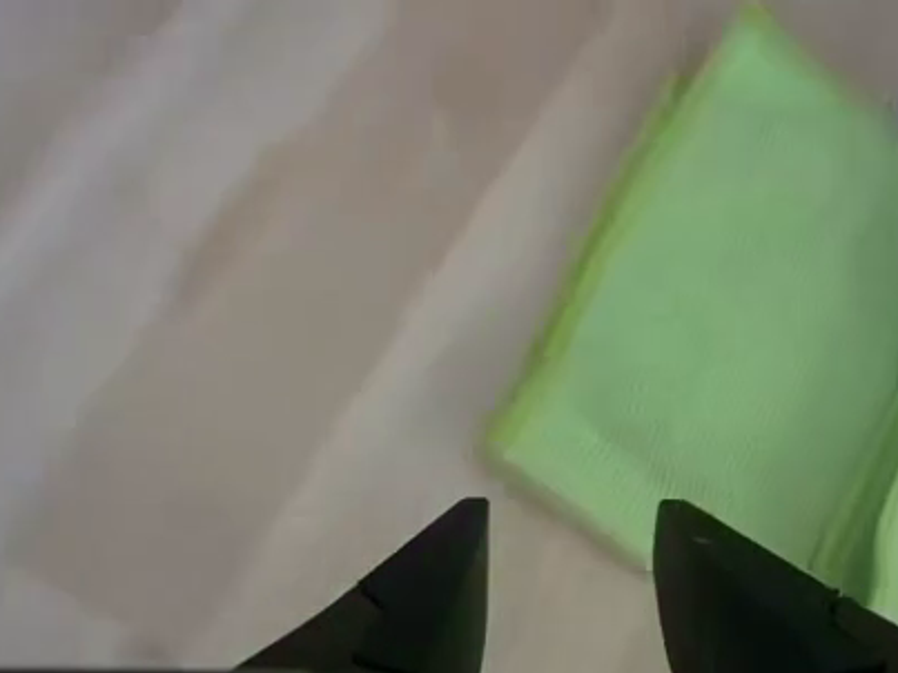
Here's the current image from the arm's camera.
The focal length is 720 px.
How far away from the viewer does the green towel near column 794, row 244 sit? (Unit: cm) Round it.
Approximately 21 cm.

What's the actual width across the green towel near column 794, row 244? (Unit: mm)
Approximately 99 mm.

